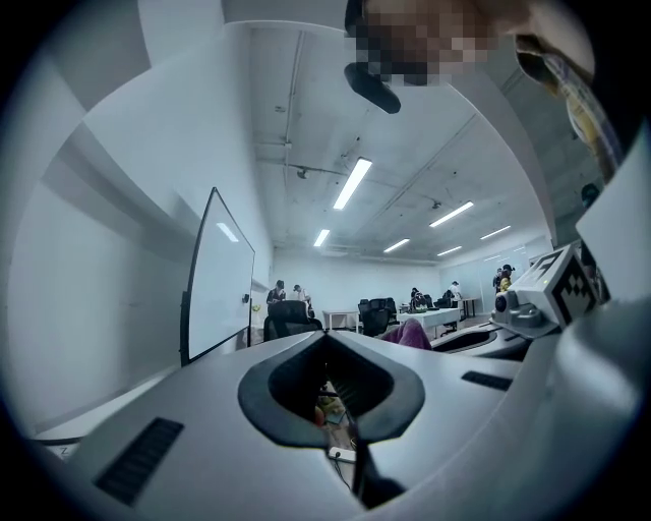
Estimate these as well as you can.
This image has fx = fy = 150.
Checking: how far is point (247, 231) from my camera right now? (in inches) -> about 82.6 in
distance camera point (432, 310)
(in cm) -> about 268.0 cm
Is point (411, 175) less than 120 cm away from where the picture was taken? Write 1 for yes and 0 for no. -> 0
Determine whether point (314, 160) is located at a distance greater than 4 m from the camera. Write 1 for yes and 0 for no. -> 0
